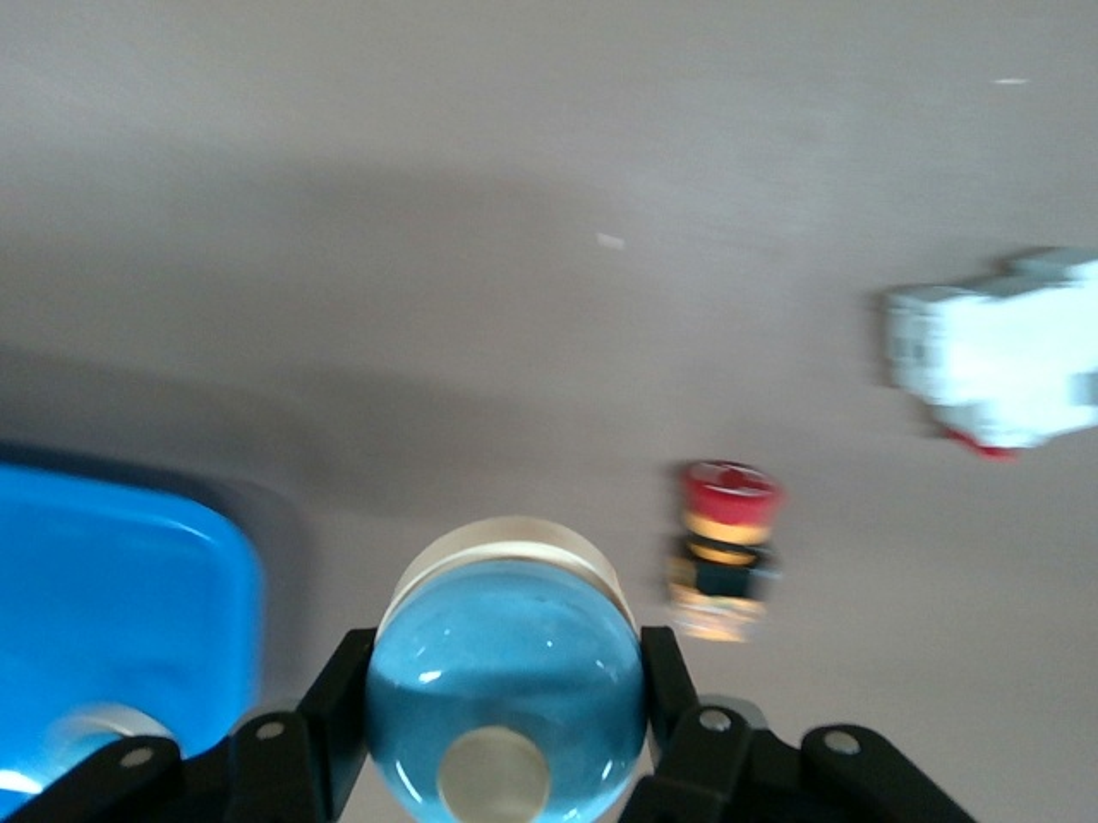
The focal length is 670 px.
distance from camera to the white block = 10 inches
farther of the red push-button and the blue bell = The red push-button
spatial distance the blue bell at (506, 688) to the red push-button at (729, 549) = 8 inches
